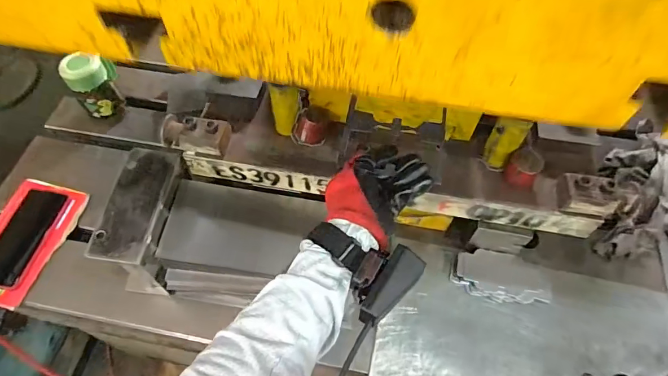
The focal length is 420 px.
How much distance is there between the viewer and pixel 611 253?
2.134 ft

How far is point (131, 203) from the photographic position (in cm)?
53.9

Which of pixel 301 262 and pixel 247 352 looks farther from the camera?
pixel 301 262

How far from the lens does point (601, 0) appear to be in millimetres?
183

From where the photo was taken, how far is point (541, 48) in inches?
8.06

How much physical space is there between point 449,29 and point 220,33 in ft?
0.413

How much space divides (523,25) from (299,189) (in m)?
0.431

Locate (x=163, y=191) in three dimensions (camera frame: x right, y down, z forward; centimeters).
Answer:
(-23.0, 0.4, 56.3)

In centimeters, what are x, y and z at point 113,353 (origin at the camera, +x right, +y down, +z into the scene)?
(-80.4, 60.2, 152.4)

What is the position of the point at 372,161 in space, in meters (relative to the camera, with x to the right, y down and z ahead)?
(0.043, -0.029, 0.464)

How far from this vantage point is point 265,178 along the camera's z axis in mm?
606

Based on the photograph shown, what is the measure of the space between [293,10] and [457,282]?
1.663 ft

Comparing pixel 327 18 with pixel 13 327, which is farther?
pixel 13 327

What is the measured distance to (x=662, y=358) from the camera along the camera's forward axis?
1.870ft

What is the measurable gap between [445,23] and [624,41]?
82 mm

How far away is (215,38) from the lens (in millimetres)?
242

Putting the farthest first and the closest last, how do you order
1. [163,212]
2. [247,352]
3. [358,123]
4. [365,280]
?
[163,212] > [358,123] > [365,280] > [247,352]

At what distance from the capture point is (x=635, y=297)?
0.618 meters

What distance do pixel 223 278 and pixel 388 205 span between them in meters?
0.281

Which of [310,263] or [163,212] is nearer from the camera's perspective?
[310,263]

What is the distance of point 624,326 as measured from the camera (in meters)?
0.595

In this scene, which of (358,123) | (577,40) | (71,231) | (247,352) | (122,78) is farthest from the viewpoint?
(122,78)

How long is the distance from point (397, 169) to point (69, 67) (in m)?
0.580
